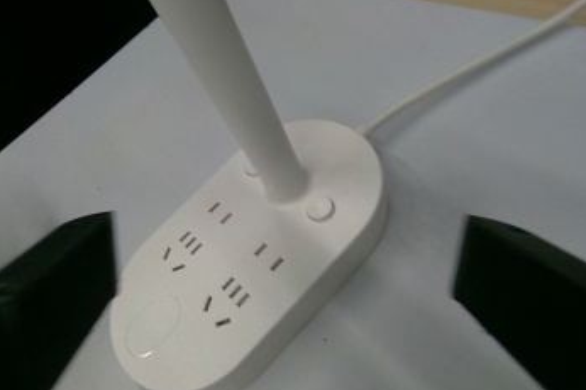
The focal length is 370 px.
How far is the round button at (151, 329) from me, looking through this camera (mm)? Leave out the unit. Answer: 193
